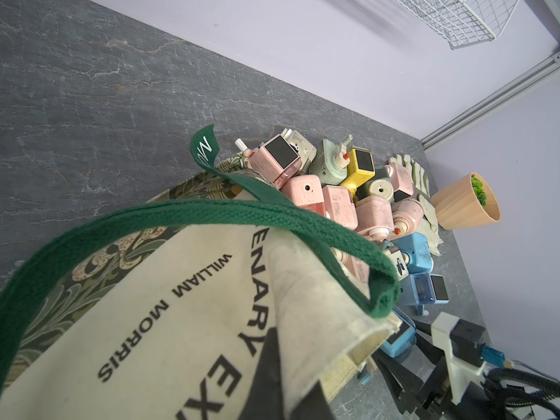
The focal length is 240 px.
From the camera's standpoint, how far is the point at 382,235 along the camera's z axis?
445mm

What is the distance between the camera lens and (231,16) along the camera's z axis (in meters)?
0.437

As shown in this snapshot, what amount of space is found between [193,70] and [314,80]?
0.293 meters

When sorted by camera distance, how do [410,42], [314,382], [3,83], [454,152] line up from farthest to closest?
1. [454,152]
2. [410,42]
3. [3,83]
4. [314,382]

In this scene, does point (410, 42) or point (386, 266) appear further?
point (410, 42)

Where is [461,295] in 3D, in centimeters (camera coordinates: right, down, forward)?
(48.6, 21.6, 63.5)

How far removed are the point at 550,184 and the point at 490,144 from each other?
0.587 ft

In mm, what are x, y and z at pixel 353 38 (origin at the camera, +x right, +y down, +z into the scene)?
(159, -348, 505)

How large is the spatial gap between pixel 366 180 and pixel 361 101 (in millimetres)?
322

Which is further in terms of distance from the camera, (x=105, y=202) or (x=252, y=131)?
(x=252, y=131)

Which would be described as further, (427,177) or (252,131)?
(427,177)

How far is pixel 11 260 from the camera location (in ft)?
0.786

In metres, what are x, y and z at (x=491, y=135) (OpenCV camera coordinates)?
(0.646, -0.212, 0.717)

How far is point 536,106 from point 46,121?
3.502ft

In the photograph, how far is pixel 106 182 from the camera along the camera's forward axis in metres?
0.306

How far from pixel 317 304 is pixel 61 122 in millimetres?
395

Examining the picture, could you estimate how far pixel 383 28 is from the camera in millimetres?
497

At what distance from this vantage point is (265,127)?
48.2cm

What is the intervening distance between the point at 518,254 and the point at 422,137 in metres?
0.447

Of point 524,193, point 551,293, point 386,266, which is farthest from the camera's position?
point 524,193

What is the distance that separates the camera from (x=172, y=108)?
0.390 meters

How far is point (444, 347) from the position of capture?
0.898 ft

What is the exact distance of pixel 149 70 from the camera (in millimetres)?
392
